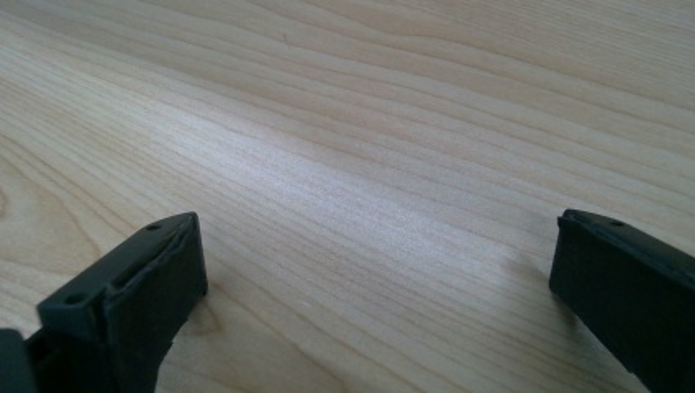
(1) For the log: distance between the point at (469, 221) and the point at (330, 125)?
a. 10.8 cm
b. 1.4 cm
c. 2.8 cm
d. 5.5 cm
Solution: d. 5.5 cm
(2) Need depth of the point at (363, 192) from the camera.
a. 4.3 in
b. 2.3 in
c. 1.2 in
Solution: a. 4.3 in
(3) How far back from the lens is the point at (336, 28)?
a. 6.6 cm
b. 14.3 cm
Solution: b. 14.3 cm
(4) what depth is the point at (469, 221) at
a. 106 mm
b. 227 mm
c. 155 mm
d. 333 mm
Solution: a. 106 mm
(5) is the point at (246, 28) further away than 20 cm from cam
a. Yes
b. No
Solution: b. No
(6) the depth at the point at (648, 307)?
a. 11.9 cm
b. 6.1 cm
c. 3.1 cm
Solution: b. 6.1 cm
